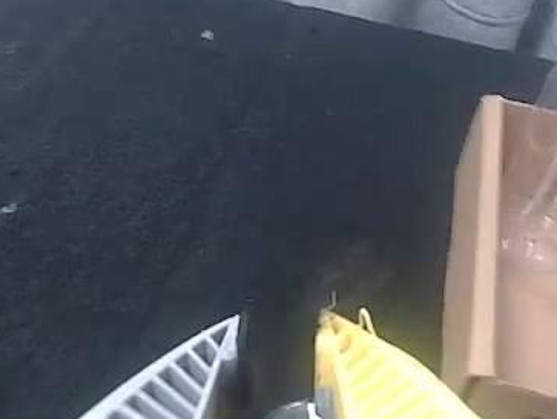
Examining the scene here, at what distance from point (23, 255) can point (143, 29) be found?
6.66 inches

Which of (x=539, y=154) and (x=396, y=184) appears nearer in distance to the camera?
(x=539, y=154)

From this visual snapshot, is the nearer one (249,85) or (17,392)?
(17,392)

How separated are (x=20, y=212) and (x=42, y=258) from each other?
1.07 inches

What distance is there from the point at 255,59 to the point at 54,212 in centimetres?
15.0

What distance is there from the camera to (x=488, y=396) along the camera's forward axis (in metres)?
0.20

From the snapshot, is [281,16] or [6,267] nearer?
[6,267]

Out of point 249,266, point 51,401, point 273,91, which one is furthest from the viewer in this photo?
point 273,91

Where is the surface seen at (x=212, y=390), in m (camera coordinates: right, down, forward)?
(-0.010, 0.028, 0.108)

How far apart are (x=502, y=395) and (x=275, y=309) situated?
9.9 cm

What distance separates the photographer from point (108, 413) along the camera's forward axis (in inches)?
3.89

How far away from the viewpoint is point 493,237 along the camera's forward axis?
23.9 centimetres

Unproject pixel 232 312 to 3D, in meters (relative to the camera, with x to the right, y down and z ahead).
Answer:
(-0.018, 0.040, 0.270)

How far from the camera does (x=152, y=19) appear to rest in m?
0.41

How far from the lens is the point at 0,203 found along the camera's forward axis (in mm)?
298

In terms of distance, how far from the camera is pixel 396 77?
15.53 inches

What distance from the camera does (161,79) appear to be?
1.209 feet

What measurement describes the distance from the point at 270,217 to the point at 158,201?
4.9 centimetres

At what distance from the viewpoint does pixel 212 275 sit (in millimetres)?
281

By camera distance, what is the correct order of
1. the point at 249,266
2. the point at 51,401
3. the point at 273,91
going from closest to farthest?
the point at 51,401, the point at 249,266, the point at 273,91

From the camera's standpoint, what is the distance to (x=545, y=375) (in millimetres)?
261

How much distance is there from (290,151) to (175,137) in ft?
0.18

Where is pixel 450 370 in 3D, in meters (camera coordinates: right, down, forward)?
(0.059, 0.055, 0.237)
